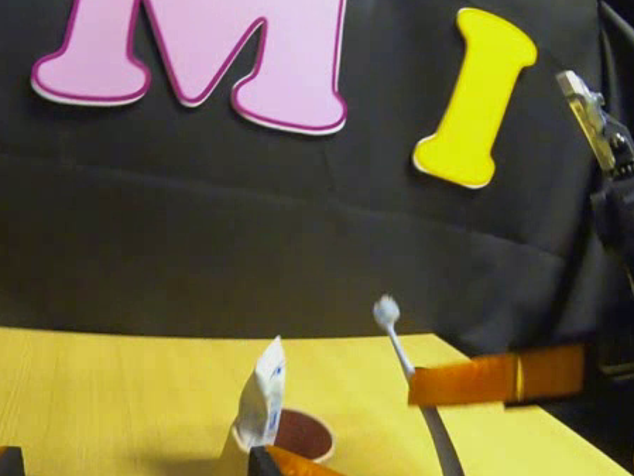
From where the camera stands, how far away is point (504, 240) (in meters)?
0.793

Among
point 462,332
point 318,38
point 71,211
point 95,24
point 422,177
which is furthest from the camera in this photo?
point 462,332

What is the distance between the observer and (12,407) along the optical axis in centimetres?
32.9

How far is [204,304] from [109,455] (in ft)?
0.886

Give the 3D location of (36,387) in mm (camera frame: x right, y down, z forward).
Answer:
(-276, 180, 373)

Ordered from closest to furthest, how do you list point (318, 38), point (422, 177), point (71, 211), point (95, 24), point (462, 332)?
point (95, 24) < point (71, 211) < point (318, 38) < point (422, 177) < point (462, 332)

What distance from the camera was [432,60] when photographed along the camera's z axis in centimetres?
58.4

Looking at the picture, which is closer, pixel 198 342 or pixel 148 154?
pixel 148 154

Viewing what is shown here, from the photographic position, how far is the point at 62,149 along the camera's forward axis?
1.290ft

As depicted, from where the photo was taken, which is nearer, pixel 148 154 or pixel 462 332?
pixel 148 154

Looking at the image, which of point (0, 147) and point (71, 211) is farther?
point (71, 211)

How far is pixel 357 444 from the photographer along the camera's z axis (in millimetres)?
416

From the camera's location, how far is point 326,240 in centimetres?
60.5

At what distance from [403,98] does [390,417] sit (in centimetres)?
44.2

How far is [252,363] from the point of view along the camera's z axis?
558mm

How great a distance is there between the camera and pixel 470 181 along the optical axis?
2.289 feet

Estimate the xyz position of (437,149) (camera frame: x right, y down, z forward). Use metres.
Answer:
(0.184, -0.143, 0.641)

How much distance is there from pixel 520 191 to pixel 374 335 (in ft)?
1.272

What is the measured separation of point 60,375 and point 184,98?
367 millimetres

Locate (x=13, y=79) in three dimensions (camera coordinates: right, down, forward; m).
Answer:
(-0.274, -0.182, 0.337)

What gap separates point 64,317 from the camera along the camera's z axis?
18.95 inches

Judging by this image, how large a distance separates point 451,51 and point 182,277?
52.2 cm

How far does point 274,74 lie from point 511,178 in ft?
1.571
